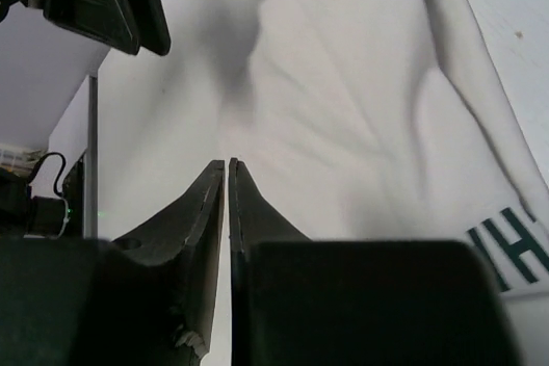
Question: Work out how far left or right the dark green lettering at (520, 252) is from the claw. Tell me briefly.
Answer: About 122 millimetres right, I think.

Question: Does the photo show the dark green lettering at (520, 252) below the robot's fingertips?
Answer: Yes.

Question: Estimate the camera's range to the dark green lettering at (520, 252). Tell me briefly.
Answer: Close to 168 millimetres.

